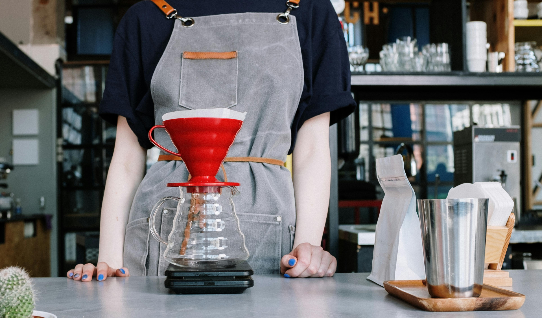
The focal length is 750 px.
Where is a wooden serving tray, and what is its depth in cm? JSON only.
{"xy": [454, 304], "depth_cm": 119.9}
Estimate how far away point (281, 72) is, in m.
1.804
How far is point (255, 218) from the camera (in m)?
1.717
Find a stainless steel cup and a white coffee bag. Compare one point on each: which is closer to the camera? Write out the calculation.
Stainless steel cup: at (454, 245), depth ≈ 121.0 cm
White coffee bag: at (396, 227), depth ≈ 138.5 cm
Comparison: 121.0 < 138.5
Closer: stainless steel cup
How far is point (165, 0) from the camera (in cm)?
192.4
